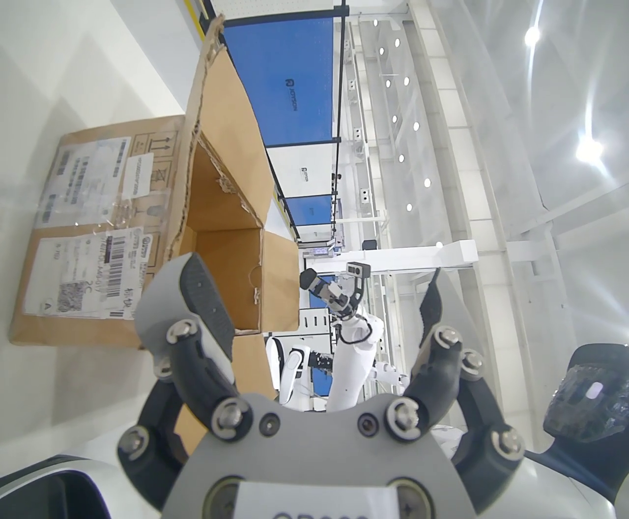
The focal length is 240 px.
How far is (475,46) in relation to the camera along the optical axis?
4352mm

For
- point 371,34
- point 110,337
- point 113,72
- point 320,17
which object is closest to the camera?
point 110,337

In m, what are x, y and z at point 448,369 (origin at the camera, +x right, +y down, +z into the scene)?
(0.039, 0.034, 0.070)

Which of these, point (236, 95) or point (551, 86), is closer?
point (236, 95)

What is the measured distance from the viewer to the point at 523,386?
4.245 m

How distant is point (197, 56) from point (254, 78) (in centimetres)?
61.5

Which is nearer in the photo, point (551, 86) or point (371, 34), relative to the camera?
point (551, 86)

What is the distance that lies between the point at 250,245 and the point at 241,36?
7.598ft

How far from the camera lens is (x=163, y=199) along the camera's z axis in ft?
0.717

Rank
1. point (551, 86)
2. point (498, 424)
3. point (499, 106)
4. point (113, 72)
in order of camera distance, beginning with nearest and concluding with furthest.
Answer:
point (498, 424)
point (113, 72)
point (551, 86)
point (499, 106)

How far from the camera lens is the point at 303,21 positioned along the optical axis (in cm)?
176.9

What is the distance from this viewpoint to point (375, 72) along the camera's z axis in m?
6.636

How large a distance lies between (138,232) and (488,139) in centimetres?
608.9

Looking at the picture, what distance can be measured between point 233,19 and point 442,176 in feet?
16.349

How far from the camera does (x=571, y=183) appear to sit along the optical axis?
3.392m

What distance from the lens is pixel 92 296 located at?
0.213 m

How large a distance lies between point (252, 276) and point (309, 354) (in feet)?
7.153

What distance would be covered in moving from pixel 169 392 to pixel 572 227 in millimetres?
5694

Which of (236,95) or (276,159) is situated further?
(276,159)

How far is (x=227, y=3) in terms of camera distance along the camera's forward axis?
1.623m

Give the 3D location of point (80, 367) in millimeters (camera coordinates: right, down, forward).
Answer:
(-284, 128, 257)

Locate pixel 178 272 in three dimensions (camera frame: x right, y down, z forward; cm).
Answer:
(-5.6, 0.5, 9.1)

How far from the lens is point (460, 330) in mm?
87
